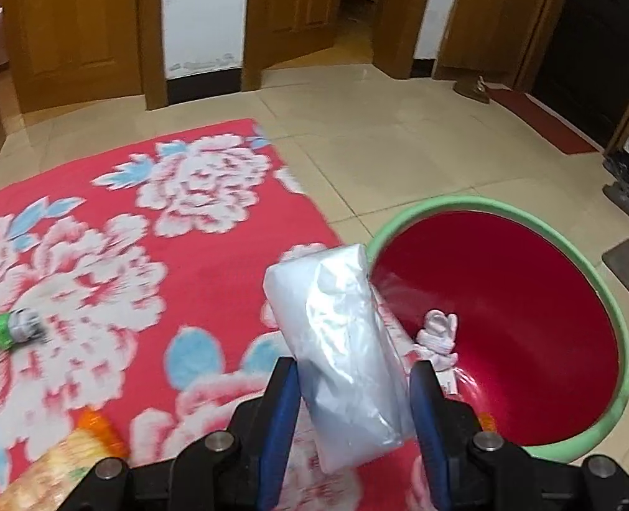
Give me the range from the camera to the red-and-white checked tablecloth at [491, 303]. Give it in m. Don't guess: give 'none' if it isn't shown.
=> none
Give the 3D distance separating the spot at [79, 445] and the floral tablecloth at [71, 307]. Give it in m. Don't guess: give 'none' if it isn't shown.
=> 0.100
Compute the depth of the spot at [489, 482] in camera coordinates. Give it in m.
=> 0.061
